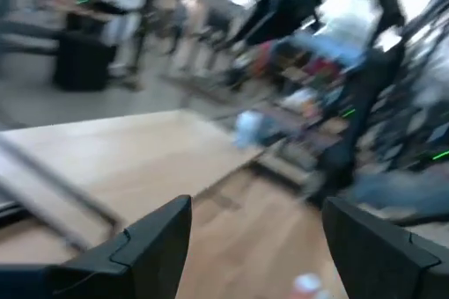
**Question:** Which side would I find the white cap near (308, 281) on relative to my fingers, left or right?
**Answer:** Right, as far as I can tell.

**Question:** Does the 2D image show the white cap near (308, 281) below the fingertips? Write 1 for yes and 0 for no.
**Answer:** 1.

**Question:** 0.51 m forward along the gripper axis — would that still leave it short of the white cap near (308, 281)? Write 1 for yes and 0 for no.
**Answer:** 0

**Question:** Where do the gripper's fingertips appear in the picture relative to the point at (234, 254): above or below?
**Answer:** The gripper's fingertips appear above the point at (234, 254) in the picture.

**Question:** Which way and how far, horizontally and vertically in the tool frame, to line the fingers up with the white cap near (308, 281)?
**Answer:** Go 0.106 m to the right and 0.289 m down.

